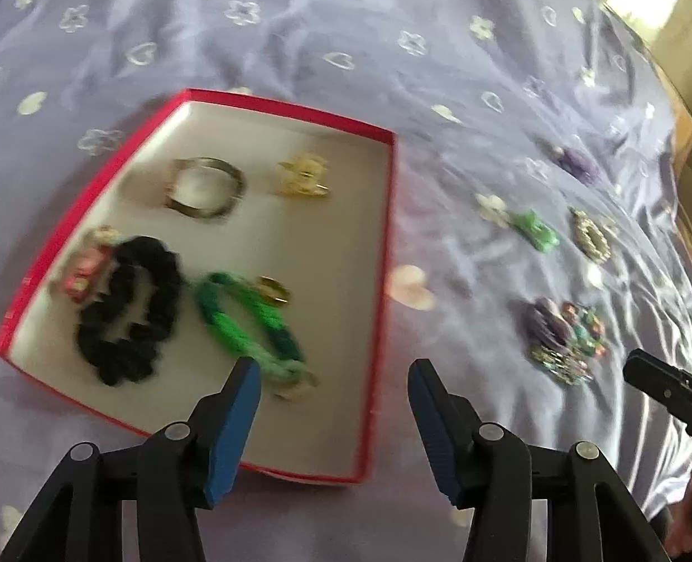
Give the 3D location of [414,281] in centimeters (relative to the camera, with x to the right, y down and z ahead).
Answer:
(4.8, 0.1, 24.0)

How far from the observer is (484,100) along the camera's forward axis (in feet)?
1.43

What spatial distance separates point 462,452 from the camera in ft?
0.23

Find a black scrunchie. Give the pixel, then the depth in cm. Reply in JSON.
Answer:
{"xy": [126, 314], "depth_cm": 16.9}

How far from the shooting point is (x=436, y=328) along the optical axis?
22.0 cm

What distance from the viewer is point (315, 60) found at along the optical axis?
350 mm

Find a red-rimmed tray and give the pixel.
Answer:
(383, 246)

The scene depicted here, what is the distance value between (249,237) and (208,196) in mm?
50

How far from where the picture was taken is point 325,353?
0.639 feet

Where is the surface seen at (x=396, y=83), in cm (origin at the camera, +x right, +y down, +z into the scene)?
(6.4, -24.3, 37.3)

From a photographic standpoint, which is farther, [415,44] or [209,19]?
[415,44]

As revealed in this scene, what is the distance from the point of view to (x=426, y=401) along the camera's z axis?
0.315ft

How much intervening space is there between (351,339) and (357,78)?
309 millimetres

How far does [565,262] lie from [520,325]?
0.12 metres

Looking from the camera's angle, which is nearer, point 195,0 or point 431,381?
point 431,381

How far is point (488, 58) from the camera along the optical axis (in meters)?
0.45

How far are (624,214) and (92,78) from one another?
790 mm

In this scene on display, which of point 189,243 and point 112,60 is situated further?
point 112,60

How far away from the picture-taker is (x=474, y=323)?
23.0 centimetres
